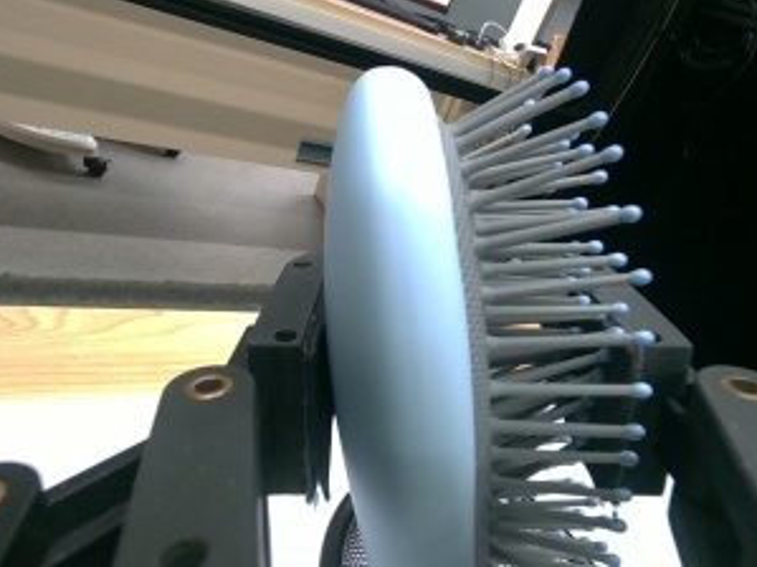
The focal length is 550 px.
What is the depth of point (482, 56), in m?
1.443
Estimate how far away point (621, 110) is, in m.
1.262
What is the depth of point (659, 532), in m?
0.333
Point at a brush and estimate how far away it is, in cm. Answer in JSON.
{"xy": [474, 332], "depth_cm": 7.2}
